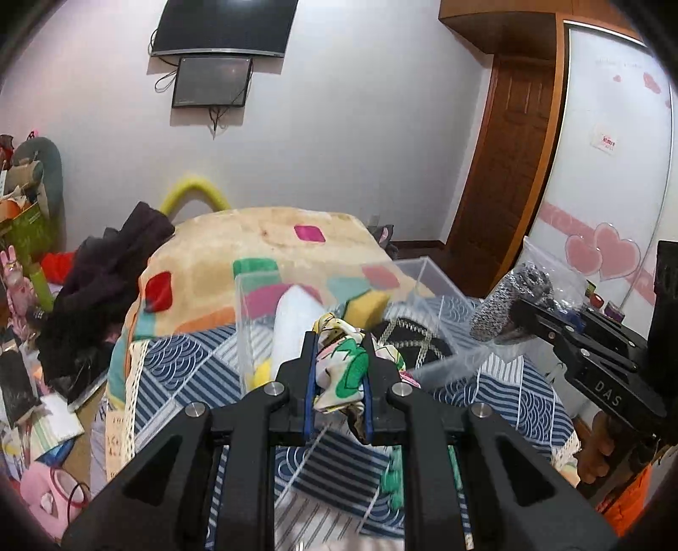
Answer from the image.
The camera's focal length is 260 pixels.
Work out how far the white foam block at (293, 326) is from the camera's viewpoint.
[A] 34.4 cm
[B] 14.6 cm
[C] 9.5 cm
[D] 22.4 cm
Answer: [D]
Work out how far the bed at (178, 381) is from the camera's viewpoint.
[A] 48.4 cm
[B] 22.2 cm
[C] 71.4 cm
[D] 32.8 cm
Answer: [B]
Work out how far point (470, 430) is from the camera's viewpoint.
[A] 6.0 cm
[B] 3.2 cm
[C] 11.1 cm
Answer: [A]
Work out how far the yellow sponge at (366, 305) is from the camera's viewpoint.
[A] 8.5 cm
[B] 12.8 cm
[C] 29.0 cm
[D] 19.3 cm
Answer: [C]
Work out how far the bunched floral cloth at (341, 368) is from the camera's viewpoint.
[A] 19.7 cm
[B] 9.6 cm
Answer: [B]
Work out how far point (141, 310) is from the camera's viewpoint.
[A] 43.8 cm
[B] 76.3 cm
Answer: [A]
